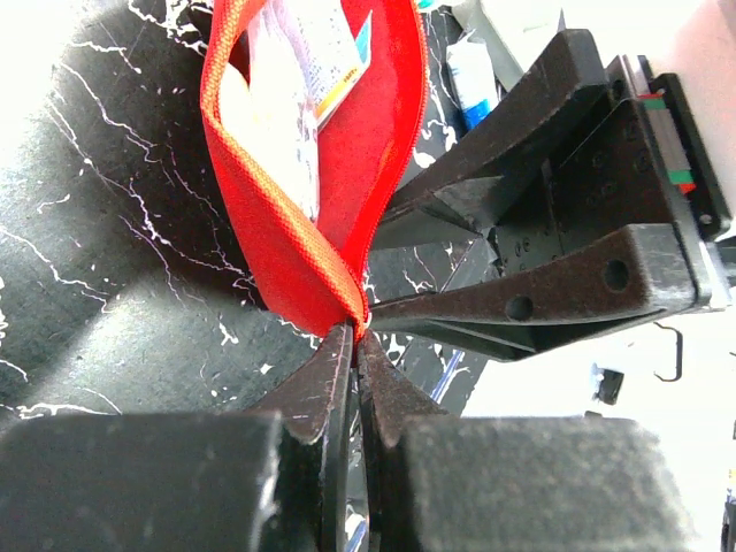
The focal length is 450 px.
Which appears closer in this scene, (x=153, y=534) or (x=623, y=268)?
(x=153, y=534)

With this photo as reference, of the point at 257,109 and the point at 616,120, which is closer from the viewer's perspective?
the point at 616,120

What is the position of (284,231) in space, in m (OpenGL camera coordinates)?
(-0.021, 0.013, -0.126)

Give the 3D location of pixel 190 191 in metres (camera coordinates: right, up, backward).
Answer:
(-0.083, 0.043, -0.221)

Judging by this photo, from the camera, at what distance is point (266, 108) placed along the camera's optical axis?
0.528 ft

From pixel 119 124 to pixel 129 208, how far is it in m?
0.036

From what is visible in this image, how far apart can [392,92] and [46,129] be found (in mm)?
139

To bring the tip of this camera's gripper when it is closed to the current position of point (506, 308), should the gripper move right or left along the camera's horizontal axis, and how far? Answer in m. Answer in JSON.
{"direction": "right", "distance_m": 0.049}

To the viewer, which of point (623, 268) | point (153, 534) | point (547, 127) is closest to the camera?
point (153, 534)

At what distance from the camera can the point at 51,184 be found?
0.178 metres

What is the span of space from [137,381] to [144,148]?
0.351ft

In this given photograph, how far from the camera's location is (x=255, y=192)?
0.123 m

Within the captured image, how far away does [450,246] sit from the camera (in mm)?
405

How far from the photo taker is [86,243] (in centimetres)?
18.9

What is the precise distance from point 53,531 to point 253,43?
0.163m

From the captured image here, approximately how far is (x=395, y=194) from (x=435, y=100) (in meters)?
0.225

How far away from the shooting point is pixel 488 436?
0.033m

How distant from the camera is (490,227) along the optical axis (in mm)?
207

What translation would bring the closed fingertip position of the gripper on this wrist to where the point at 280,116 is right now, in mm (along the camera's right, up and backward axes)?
(-27, 79, -17)

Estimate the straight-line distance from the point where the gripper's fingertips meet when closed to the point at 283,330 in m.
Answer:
0.130

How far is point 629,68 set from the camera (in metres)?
0.130

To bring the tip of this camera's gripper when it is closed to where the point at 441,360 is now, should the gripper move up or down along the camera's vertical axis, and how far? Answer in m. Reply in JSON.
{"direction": "down", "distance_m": 0.055}

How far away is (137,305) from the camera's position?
20.6cm

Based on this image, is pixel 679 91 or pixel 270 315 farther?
pixel 270 315

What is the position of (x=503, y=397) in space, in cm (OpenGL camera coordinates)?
(16.6, -13.6, -51.9)

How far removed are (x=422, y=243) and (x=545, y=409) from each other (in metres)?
0.525

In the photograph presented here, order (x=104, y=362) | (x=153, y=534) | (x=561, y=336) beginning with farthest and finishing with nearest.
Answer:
(x=104, y=362)
(x=561, y=336)
(x=153, y=534)
